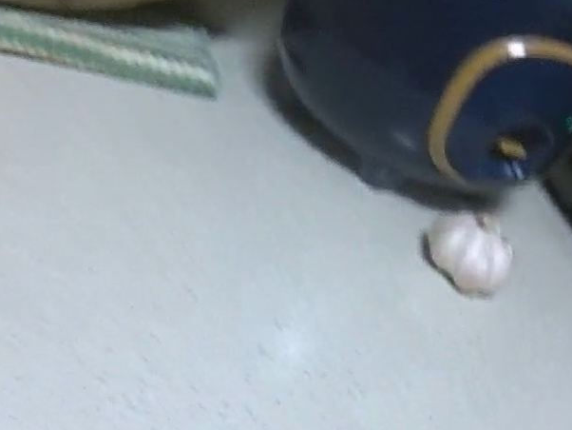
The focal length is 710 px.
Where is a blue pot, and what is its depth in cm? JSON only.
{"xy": [446, 40], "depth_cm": 37.4}
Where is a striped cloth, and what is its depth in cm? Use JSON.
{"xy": [171, 57], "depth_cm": 44.6}
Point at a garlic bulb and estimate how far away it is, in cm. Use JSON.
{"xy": [467, 246], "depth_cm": 39.5}
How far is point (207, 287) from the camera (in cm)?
32.1
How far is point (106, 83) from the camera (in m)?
0.423
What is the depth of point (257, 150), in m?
0.437
